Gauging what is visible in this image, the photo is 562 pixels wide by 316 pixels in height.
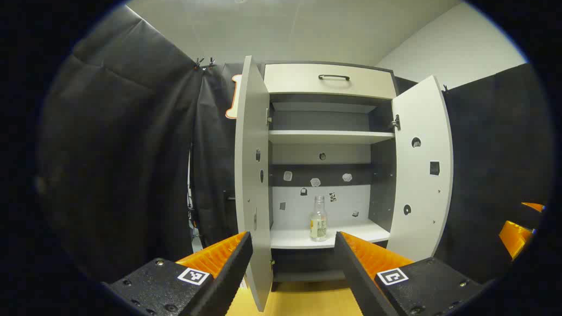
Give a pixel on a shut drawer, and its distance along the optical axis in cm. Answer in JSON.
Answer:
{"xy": [330, 80], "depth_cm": 54.5}

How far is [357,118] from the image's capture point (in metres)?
0.78

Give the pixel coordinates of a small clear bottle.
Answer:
(319, 225)

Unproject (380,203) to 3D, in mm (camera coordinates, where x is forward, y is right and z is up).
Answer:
(636, 424, -224)

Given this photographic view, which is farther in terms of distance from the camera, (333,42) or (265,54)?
(265,54)

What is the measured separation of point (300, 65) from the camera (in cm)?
55.5

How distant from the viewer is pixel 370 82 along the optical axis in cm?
53.1

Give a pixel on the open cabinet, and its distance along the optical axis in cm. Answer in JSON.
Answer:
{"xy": [327, 137], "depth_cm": 61.5}

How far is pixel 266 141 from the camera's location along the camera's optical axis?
1.733 feet

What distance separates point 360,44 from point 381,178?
210.5cm

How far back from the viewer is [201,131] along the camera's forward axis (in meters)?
0.86

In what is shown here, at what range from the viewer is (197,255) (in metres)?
0.10

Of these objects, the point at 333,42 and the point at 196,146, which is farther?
the point at 333,42

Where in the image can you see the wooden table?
(301, 304)

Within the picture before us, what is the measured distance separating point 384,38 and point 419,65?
22.77 inches

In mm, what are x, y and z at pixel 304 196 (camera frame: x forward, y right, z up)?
(782, 107, -202)

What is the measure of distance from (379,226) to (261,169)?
1.966 feet

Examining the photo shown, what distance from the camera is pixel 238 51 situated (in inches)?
79.11

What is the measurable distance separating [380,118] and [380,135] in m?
0.16

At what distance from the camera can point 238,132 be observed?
306mm

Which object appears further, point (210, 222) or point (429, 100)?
point (210, 222)
